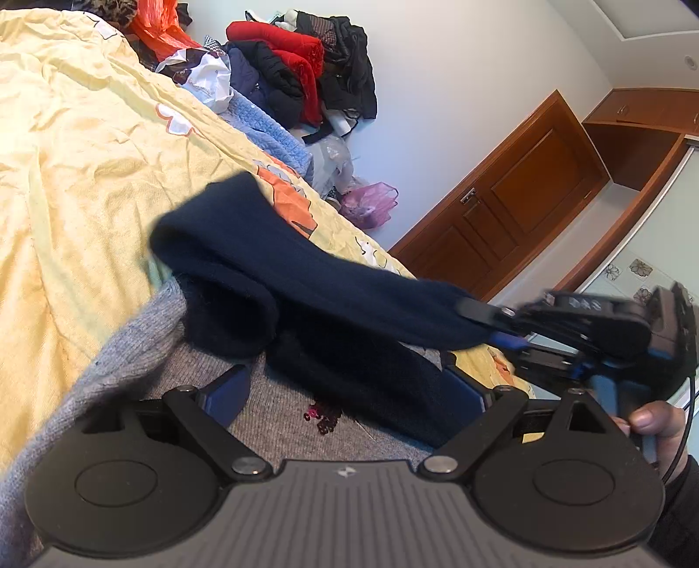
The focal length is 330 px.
> Pixel 396,96 is how far from the camera?
Around 1.85 metres.
> I'd like the distance from the camera to the grey sweater at pixel 131,349.
Its depth is about 0.09 metres.
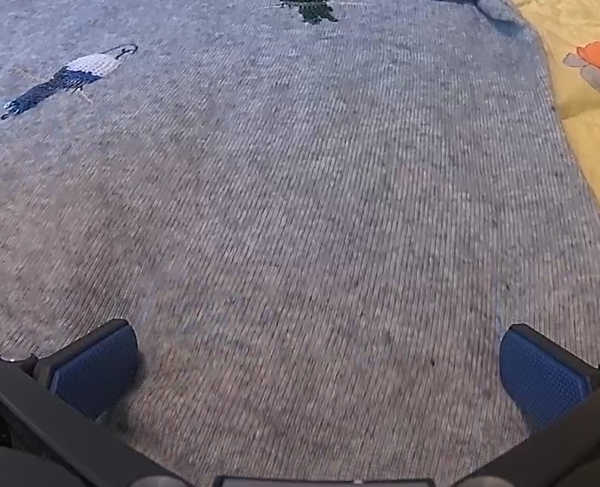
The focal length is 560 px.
> Pixel 325,399 is how far from the camera?
Around 0.14 metres.
> I'd like the distance from the camera to pixel 76,356.
Its depth is about 0.10 metres.
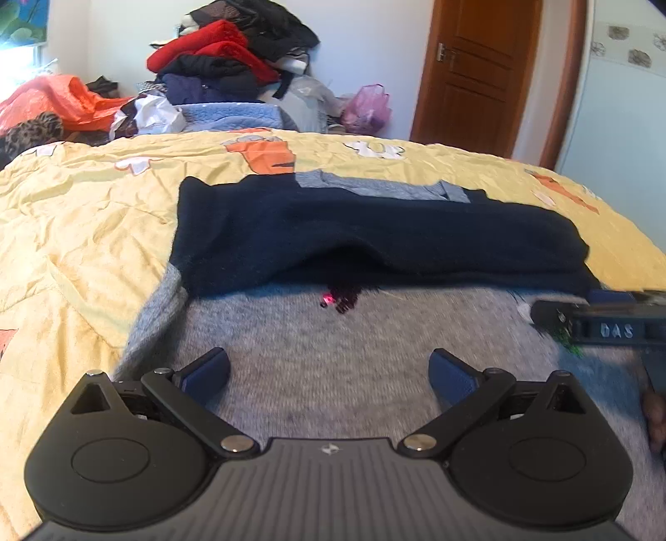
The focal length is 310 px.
> Pixel 144,395 is how far from the camera?
Around 0.08 metres.
> I'd like the distance from the camera to the grey knit sweater at pixel 333,353.
Its depth is about 0.15 metres.
